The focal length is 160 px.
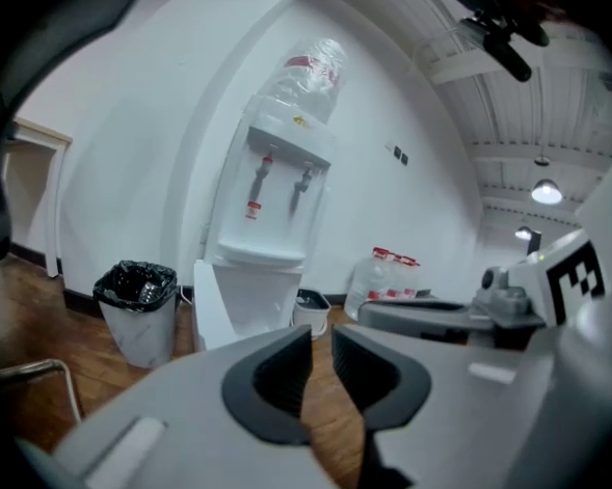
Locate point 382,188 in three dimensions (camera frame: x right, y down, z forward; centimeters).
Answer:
(60.5, -44.9, 112.6)

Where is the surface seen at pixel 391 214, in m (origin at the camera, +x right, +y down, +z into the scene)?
(0.722, -0.261, 1.218)

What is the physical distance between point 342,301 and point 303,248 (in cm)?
85.0

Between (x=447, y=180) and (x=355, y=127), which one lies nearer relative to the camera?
(x=355, y=127)

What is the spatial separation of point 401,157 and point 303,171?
128.7 cm

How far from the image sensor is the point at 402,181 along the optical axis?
4.013 ft

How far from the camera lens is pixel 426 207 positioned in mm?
1482

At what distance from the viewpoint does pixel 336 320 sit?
0.919 meters

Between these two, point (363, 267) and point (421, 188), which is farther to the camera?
point (421, 188)

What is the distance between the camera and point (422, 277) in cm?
172.9

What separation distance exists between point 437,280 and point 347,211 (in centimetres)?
231.4

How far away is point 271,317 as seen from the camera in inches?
18.60

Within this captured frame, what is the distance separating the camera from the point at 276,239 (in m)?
0.431

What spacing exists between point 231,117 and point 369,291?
1.243m

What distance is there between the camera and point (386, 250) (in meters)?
0.965

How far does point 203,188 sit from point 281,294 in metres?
0.586

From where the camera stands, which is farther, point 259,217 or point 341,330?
point 259,217

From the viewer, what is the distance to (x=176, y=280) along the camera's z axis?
404 millimetres

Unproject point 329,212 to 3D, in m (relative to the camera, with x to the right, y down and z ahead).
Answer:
(0.149, -0.202, 0.959)

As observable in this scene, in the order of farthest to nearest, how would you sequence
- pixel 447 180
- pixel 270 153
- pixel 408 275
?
pixel 447 180
pixel 408 275
pixel 270 153

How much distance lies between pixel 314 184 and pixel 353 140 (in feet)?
2.620

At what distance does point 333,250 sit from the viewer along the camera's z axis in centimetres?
102.2

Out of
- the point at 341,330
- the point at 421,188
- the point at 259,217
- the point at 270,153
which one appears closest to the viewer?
the point at 341,330
